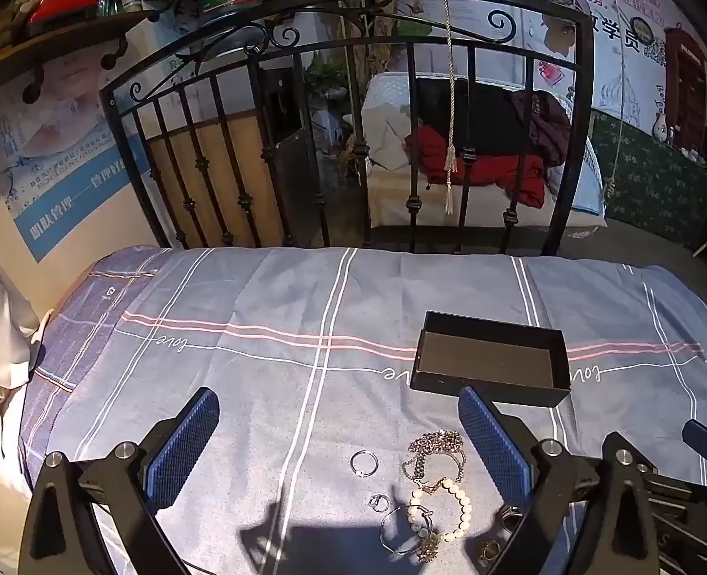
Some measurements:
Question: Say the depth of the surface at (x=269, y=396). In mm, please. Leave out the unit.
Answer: 334

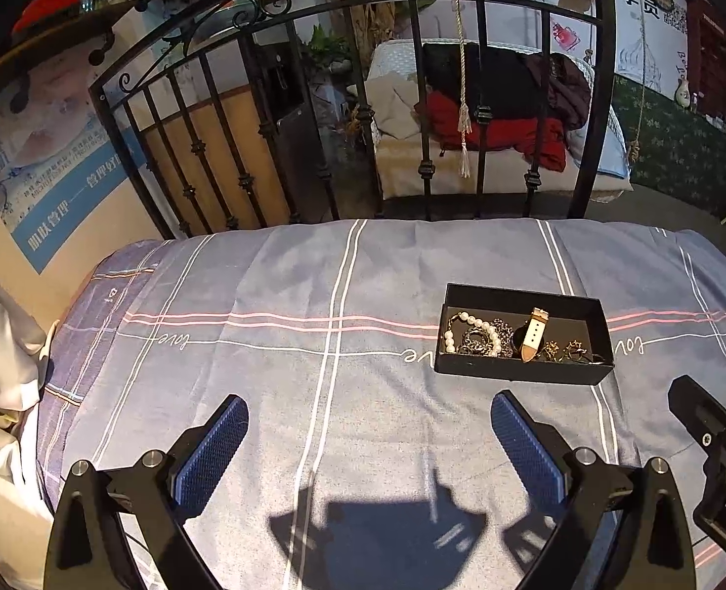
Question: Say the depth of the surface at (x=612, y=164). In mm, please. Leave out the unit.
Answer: 766

